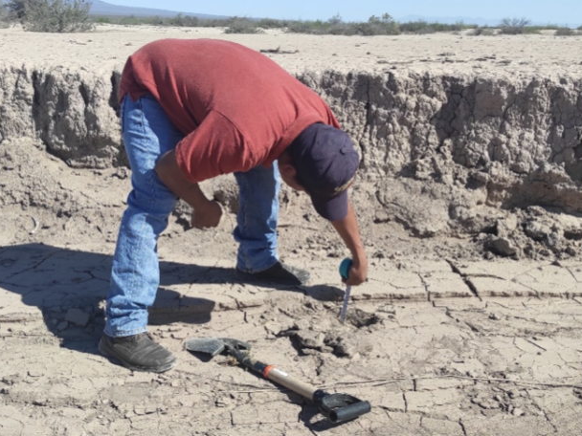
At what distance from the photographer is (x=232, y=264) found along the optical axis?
12.8 ft

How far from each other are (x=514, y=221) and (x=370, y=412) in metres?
1.94

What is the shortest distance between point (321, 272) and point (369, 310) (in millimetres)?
434

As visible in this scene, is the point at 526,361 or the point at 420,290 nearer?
the point at 526,361

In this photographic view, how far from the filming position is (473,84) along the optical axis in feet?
13.8

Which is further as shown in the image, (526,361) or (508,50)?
(508,50)

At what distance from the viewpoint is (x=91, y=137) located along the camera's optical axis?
4.36 meters

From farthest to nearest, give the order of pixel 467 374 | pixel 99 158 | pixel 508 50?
pixel 508 50, pixel 99 158, pixel 467 374

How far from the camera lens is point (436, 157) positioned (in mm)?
4286

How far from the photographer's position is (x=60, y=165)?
4436 millimetres

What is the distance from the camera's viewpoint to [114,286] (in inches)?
115

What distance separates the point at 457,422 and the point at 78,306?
5.61 feet

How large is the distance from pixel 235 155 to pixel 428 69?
2.20 metres

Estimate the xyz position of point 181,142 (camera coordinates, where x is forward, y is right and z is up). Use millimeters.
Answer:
(2491, -351, 240)

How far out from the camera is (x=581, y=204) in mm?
4256

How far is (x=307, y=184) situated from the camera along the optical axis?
258cm

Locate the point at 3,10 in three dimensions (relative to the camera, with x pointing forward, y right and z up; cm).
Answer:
(1464, -539, 388)

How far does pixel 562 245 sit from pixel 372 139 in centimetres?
116

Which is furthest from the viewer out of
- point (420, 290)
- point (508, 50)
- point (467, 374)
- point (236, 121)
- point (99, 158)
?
point (508, 50)

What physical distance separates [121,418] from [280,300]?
103cm

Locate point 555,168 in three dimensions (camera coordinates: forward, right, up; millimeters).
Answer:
(4192, 1434, 267)

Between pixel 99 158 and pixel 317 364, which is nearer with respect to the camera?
pixel 317 364

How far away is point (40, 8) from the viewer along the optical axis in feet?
34.3
